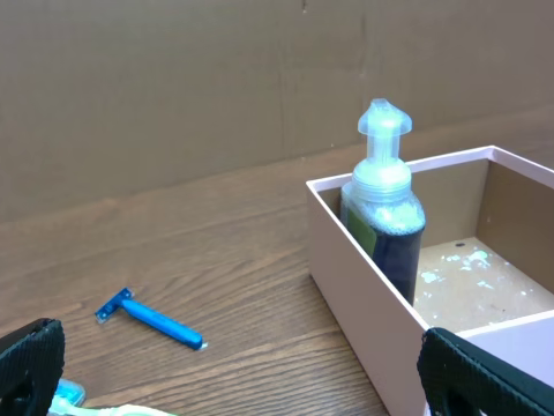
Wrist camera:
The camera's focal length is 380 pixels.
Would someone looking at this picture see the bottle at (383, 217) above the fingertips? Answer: Yes.
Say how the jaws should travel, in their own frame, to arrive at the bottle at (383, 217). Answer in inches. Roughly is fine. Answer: The gripper should go 4 in right, 2 in down and 7 in forward.
